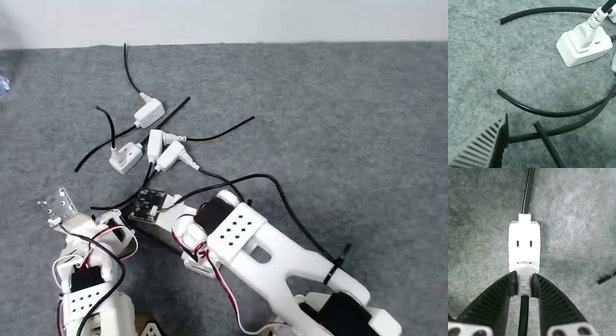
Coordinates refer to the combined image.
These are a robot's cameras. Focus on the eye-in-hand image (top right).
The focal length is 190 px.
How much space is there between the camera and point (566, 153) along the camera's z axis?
0.15 m

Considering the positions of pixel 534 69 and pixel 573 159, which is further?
pixel 534 69

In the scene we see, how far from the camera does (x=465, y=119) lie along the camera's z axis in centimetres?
14.4

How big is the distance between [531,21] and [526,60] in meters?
0.05

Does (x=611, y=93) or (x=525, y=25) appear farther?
(x=525, y=25)

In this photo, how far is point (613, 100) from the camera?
183 mm

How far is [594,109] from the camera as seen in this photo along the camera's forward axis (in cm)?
17.3

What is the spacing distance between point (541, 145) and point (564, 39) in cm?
9.7

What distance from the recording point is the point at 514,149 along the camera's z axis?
0.471ft

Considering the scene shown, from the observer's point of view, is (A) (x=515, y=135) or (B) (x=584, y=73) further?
(B) (x=584, y=73)

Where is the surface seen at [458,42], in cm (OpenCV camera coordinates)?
(-6.6, -3.7, 16.7)

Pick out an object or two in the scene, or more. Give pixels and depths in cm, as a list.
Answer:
- socket block (587, 57): 17.8 cm

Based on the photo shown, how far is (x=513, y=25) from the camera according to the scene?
18.9cm

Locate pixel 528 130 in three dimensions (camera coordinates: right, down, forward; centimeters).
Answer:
(-0.3, 3.8, 15.2)

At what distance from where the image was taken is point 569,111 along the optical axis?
0.16m

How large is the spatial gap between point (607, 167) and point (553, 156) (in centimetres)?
4.8

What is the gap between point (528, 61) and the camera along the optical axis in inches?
6.95

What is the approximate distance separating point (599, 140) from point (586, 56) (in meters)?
0.08
